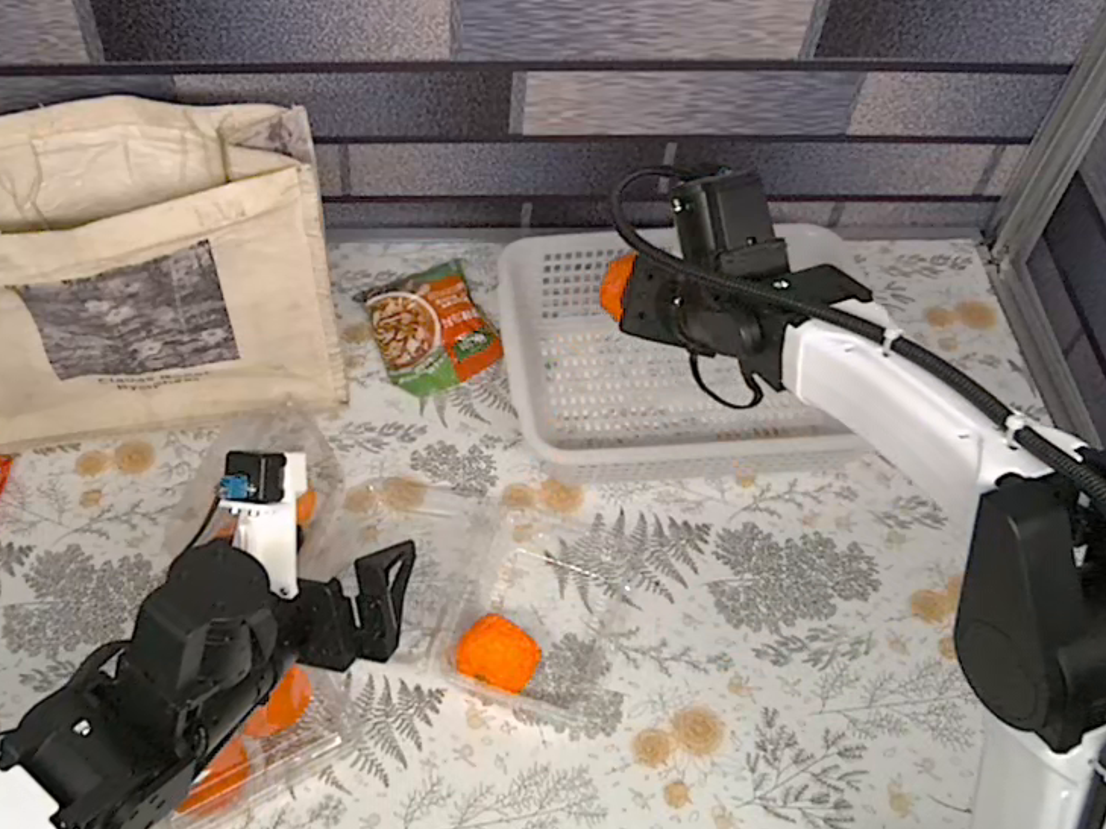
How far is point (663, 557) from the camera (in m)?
0.987
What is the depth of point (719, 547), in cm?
99.2
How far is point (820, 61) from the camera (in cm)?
111.4
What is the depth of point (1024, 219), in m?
1.235
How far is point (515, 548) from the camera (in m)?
0.991
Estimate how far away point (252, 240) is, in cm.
92.5
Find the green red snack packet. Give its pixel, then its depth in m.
(431, 334), 1.134 m
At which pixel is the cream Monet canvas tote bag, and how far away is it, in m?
(99, 264), 0.876 m
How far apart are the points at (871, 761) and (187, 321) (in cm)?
67.4
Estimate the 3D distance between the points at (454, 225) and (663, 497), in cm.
42.1
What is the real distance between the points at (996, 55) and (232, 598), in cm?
95.0
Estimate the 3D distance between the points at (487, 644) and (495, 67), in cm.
57.3
